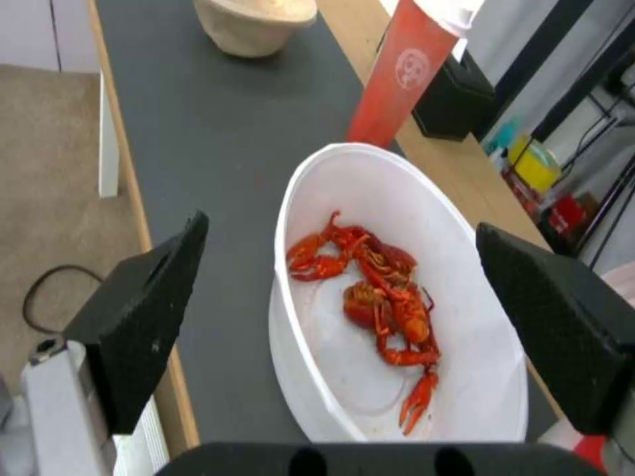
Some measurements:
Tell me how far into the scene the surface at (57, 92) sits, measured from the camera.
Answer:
1259 millimetres
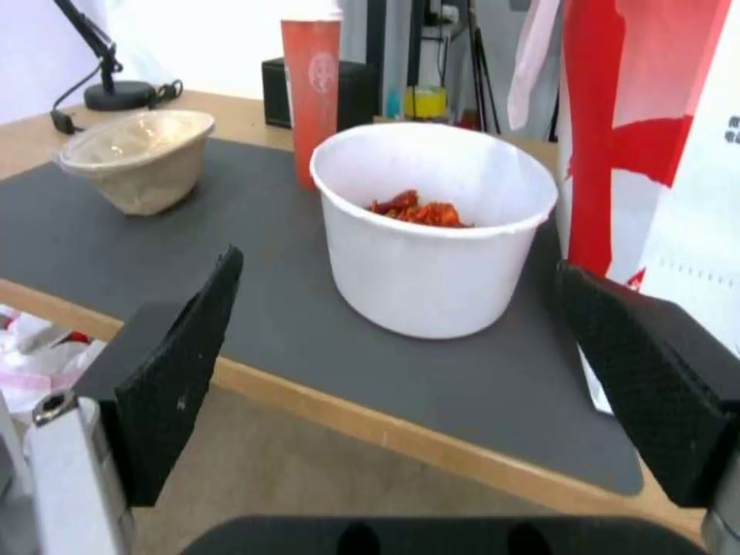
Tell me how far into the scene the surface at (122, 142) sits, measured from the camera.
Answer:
515 millimetres
